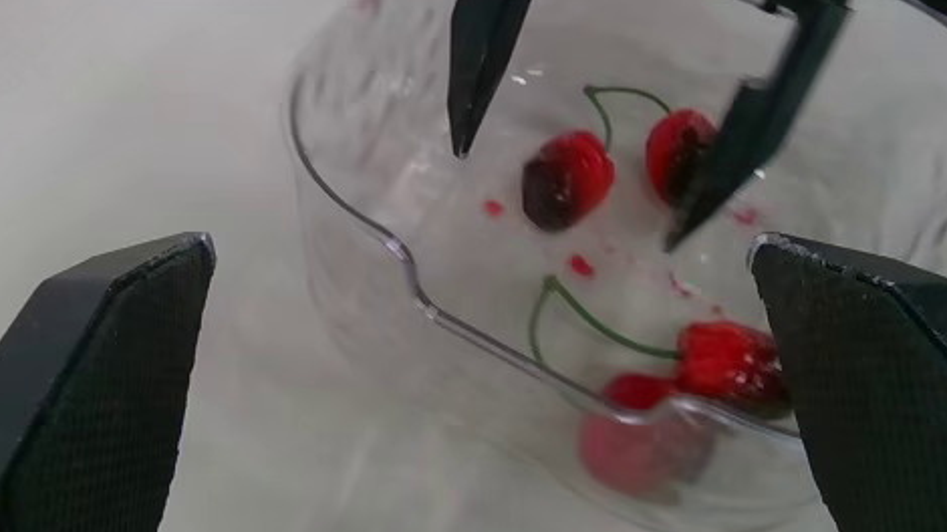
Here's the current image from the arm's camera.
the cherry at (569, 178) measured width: 0.03 m
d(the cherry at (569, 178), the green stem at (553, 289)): 0.03 m
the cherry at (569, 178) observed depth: 0.24 m
